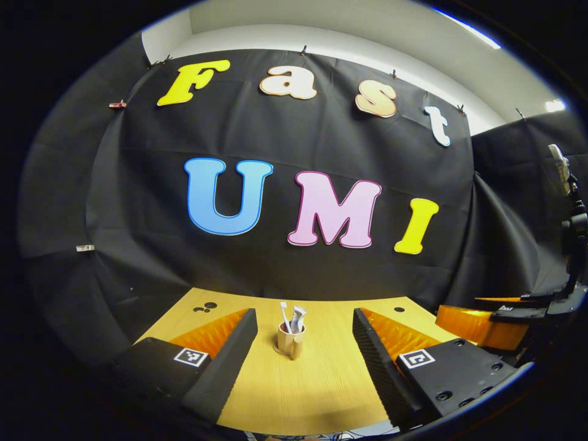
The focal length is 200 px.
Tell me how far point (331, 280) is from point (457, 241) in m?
0.770

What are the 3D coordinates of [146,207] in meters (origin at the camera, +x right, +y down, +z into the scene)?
(-0.636, -0.066, 0.668)

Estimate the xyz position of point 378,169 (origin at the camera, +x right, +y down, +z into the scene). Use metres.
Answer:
(0.346, -0.243, 0.730)

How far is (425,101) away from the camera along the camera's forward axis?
66.0 cm

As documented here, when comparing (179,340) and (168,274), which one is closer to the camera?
(179,340)

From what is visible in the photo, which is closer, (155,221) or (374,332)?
(374,332)

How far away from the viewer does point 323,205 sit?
74.4 centimetres

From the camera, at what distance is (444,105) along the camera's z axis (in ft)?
2.145

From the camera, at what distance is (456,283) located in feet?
2.526

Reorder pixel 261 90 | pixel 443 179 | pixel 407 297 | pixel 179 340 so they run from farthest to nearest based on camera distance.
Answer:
pixel 407 297 > pixel 443 179 > pixel 261 90 > pixel 179 340

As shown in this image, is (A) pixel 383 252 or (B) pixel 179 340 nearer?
(B) pixel 179 340

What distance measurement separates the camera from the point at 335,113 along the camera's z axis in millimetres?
685

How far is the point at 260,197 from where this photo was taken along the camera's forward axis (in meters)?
0.715

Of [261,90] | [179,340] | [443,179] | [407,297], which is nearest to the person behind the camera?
[179,340]

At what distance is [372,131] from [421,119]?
1.051ft

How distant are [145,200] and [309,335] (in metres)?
0.889

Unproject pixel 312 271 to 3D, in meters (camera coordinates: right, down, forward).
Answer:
(0.074, 0.239, 0.790)

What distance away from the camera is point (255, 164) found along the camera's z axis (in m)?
0.696

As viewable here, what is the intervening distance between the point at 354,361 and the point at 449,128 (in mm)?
1260

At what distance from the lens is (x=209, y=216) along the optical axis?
2.301 feet

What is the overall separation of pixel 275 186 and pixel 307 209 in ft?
0.502

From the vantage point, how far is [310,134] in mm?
699

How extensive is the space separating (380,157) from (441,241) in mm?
595
